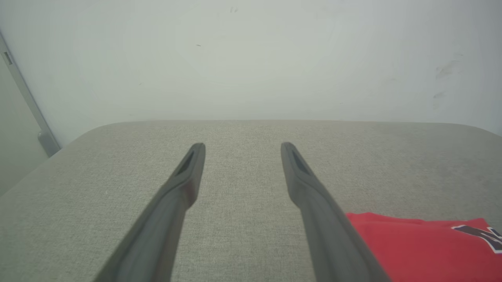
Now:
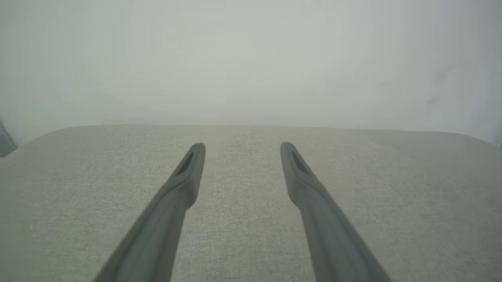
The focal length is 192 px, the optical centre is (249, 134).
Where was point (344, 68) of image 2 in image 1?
[351, 66]
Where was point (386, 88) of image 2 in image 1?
[392, 84]
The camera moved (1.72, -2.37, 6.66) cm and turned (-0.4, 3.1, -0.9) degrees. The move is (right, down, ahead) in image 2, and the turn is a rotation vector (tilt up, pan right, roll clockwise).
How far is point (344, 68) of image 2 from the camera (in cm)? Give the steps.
Match in image 1: (351, 66)
Lens distortion: small
Without the rotation = (351, 66) rotated by (0.4, -3.1, 0.9) degrees = (339, 68)
Parallax in x = 339 − 344 = -5 px, too small to triangulate
Depth ≈ 57.7 cm
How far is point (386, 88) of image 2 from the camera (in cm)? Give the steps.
Match in image 1: (392, 84)
Lens distortion: small
Without the rotation = (392, 84) rotated by (0.4, -3.1, 0.9) degrees = (377, 87)
Parallax in x = 377 − 386 = -9 px, too small to triangulate
Depth ≈ 61.9 cm
